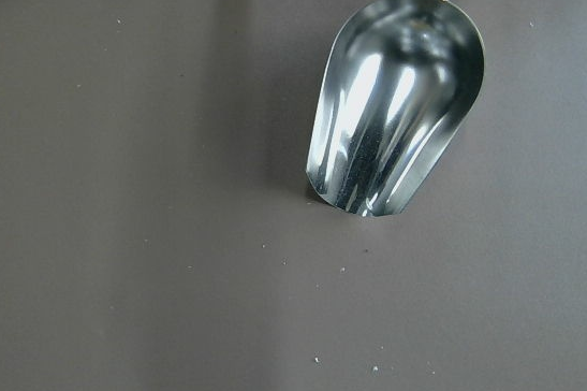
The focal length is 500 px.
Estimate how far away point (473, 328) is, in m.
0.333
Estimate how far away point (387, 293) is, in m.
0.339
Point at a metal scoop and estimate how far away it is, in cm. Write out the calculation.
Position in the image: (397, 114)
Endpoints: (349, 18), (476, 96)
Size in the image = √((476 − 349)² + (96 − 18)²) = 149 px
Actual size ≈ 9.4 cm
Depth = focal length × actual size / size in the image = 500 × 9.4 / 149 = 31.5 cm
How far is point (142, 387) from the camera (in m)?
0.342
